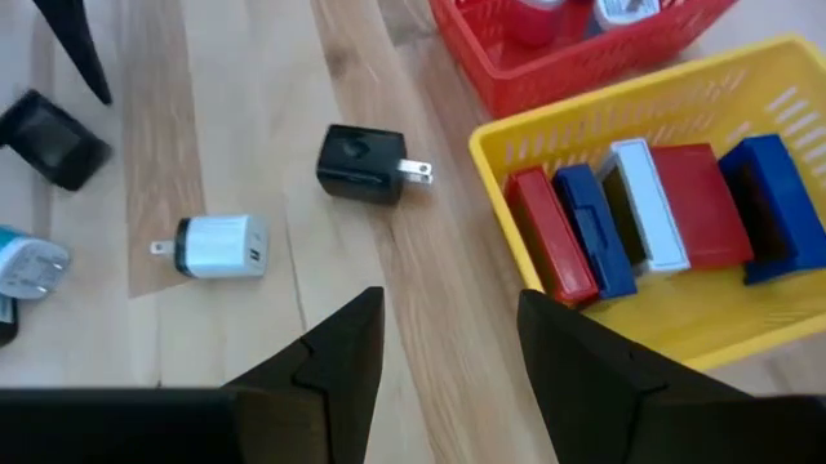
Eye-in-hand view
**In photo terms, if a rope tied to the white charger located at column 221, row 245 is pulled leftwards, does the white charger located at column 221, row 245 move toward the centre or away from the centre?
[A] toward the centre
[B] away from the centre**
B

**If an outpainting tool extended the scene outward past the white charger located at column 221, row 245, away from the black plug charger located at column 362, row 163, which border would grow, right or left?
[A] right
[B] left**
B

